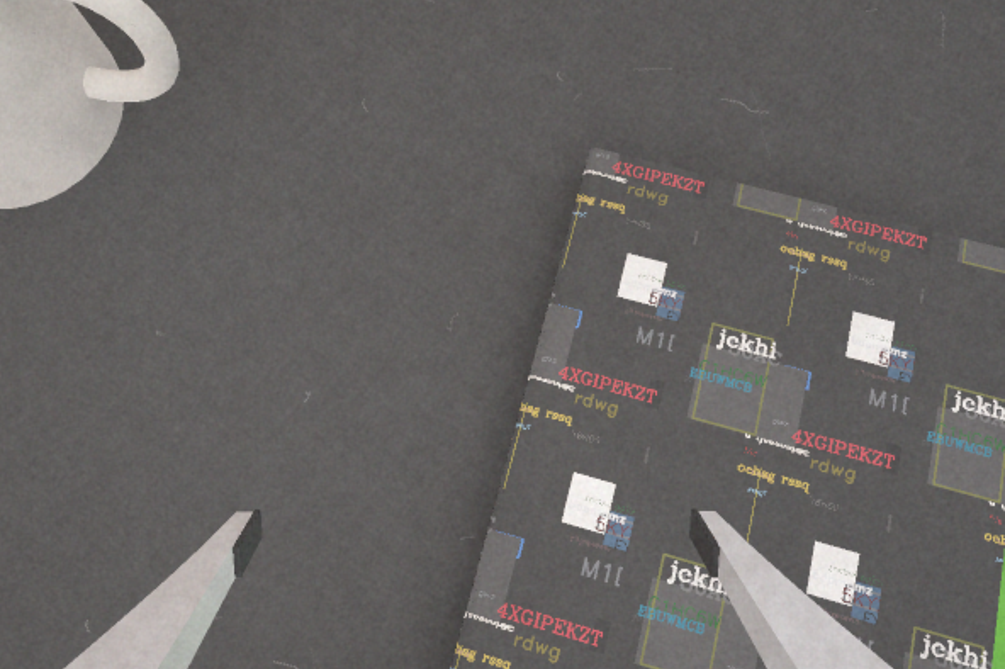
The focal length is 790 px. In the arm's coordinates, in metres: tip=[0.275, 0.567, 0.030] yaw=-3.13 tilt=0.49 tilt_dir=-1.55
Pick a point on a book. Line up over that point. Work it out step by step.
Book: at (757, 421)
Where the gripper would land: (475, 526)
Gap right in the image ≈ 0.084 m
Gap up in the image ≈ 0.030 m
Image right, in the arm's axes = (cos(yaw), sin(yaw)) = (cos(-3.13), sin(-3.13)) = (-1.000, -0.012)
Image up, in the arm's axes = (-sin(yaw), cos(yaw)) = (0.012, -1.000)
Move = gap right × image right + gap up × image up = 0.084 × (-1.000, -0.012) + 0.030 × (0.012, -1.000) = (-0.084, -0.031) m
New position = tip + move = (0.275, 0.567) + (-0.084, -0.031) = (0.191, 0.536) m
Length of the move = √((-0.084)² + (-0.031)²) = 0.090 m
Lined up before moving (within 0.02 m)? 0.090 ≥ 0.02, so no
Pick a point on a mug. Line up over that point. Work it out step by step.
Mug: at (21, 63)
Where the gripper would land: (475, 526)
Gap right in the image ≈ -0.129 m
Gap up in the image ≈ 0.126 m
Image right, in the arm's axes = (cos(yaw), sin(yaw)) = (cos(-3.13), sin(-3.13)) = (-1.000, -0.012)
Image up, in the arm's axes = (-sin(yaw), cos(yaw)) = (0.012, -1.000)
Move = gap right × image right + gap up × image up = -0.129 × (-1.000, -0.012) + 0.126 × (0.012, -1.000) = (0.131, -0.124) m
New position = tip + move = (0.275, 0.567) + (0.131, -0.124) = (0.406, 0.443) m
Length of the move = √(0.131² + (-0.124)²) = 0.180 m
Lined up before moving (within 0.02 m)? 0.180 ≥ 0.02, so no
